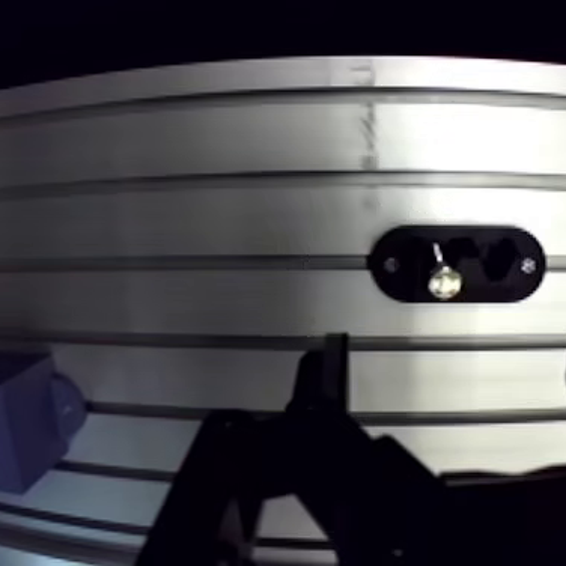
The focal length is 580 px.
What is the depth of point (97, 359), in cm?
36.0
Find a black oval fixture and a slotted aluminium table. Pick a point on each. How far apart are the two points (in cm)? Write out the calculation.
Black oval fixture: pixel (459, 265), depth ≈ 32.3 cm
Slotted aluminium table: pixel (178, 213), depth ≈ 34.2 cm
Offset in the image plane ≈ 17.1 cm
Depth offset = 34.2 - 32.3 = 1.9 cm
Total distance = √(offset in the image plane² + depth offset²) = √(17.1² + 1.9²) = 17.2 cm
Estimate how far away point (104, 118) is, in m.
0.33
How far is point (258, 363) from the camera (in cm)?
35.7
